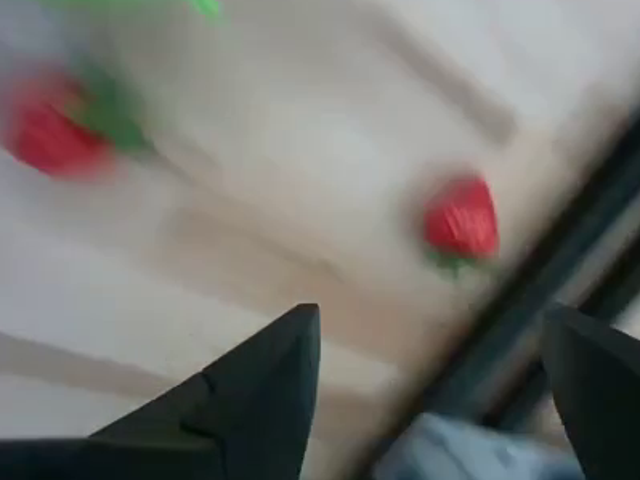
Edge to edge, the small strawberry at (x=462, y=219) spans 33 millimetres.
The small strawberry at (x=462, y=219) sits 210 millimetres from the camera.
